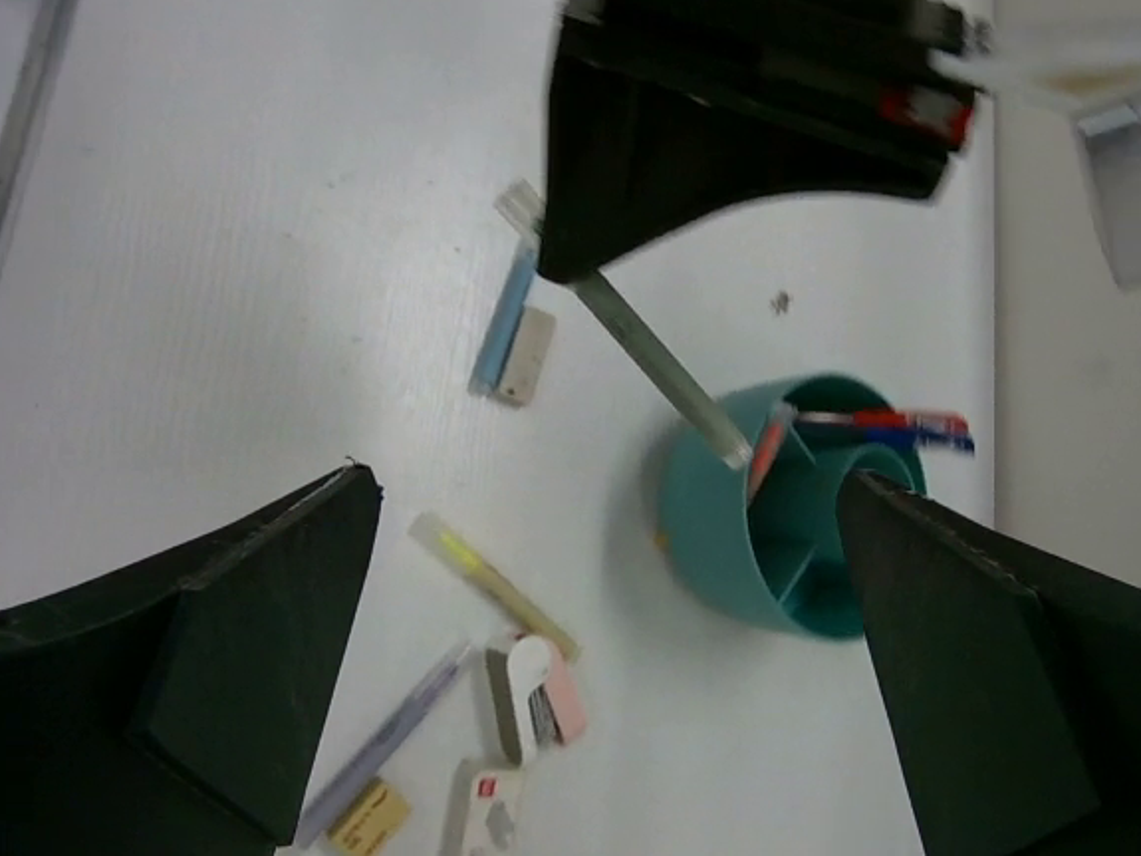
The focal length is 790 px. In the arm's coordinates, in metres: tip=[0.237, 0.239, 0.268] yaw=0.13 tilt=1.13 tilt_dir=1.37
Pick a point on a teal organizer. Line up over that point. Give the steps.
Teal organizer: pixel (735, 539)
Going straight down, the gripper lands at: (293, 503)
Gap right in the picture: about 0.197 m
Gap up in the picture: about -0.018 m
Picture right, in the arm's axes = (cos(yaw), sin(yaw)) = (cos(0.13), sin(0.13)) = (0.992, 0.130)
Picture up, in the arm's axes = (-sin(yaw), cos(yaw)) = (-0.130, 0.992)
Move = gap right * picture right + gap up * picture up = 0.197 * (0.992, 0.130) + (-0.018) * (-0.130, 0.992) = (0.198, 0.008) m
Target = tip + move = (0.237, 0.239) + (0.198, 0.008) = (0.435, 0.247) m
Length of the move = sqrt(0.198^2 + 0.008^2) = 0.198 m
Lined up to begin with (within 0.02 m)? 0.198 >= 0.02, so no
